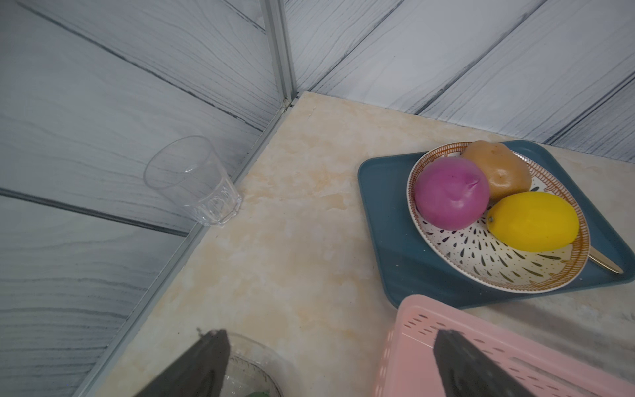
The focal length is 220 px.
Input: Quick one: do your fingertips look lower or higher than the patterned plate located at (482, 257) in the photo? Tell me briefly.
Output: The fingertips are lower in the photo.
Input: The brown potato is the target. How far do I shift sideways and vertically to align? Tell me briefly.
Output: That's 21.4 centimetres right and 0.3 centimetres up.
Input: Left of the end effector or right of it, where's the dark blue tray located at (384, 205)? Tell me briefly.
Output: My answer: right.
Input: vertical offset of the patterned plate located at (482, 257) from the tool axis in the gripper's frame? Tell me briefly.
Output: You'd move 8.7 centimetres down.
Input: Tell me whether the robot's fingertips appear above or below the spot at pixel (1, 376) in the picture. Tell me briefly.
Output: In the picture, the robot's fingertips are above the spot at pixel (1, 376).
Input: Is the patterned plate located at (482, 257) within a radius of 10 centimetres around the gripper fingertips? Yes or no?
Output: no
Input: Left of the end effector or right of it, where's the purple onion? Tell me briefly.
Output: Right!
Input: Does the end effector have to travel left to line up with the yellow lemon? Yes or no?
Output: no
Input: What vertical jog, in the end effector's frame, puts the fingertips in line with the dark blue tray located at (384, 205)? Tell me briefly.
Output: The gripper should go 5.9 centimetres down.
